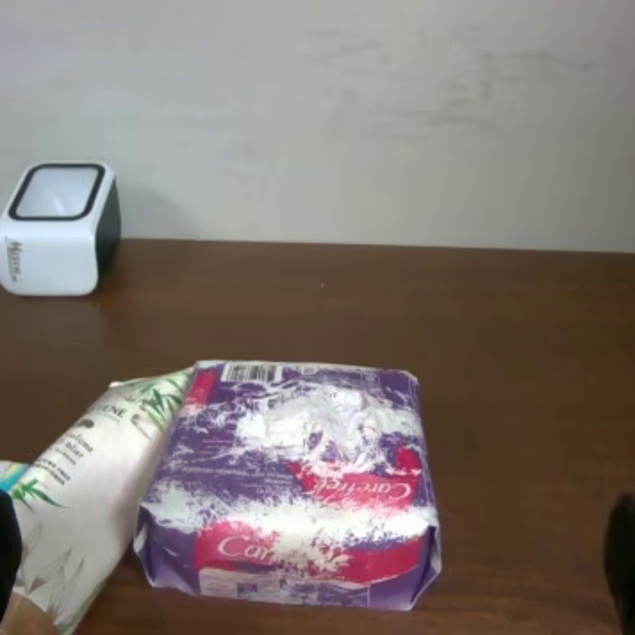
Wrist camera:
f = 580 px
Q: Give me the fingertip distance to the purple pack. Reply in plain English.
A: The gap is 6.0 inches.
